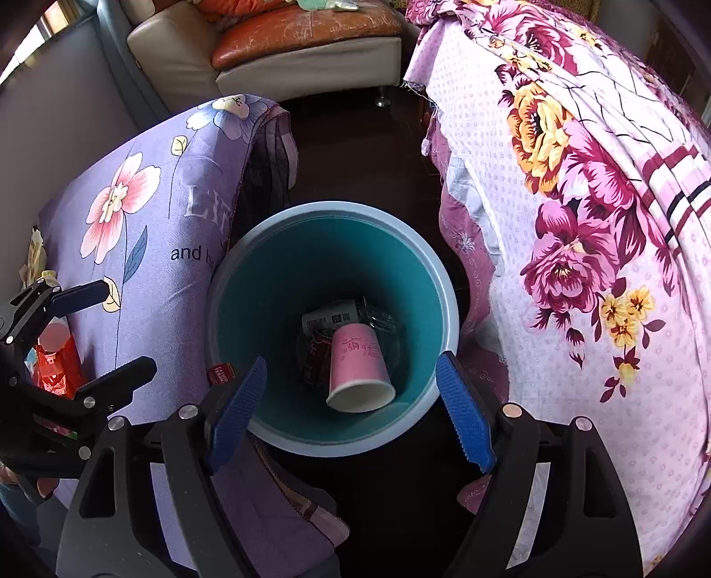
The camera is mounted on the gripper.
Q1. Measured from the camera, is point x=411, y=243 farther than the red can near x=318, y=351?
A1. no

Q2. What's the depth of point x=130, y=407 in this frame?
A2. 159 mm

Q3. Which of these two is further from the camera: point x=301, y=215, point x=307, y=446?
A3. point x=301, y=215

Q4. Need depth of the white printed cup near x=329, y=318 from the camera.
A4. 430 mm

